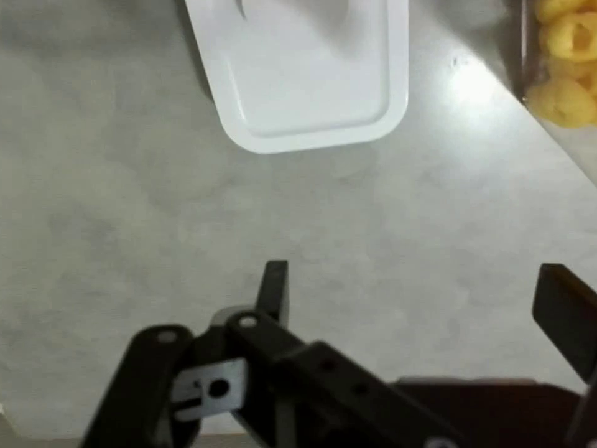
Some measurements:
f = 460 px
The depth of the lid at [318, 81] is 27.9 cm.
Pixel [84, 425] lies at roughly 53.9 cm from the camera.
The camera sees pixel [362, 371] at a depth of 8.9 cm.
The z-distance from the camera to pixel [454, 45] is 26.2 cm.
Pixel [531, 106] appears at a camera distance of 26.7 cm.
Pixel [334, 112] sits 29.0 cm from the camera.
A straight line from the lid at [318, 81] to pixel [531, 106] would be 13.0 cm long.
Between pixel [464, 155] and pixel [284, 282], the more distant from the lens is pixel [464, 155].
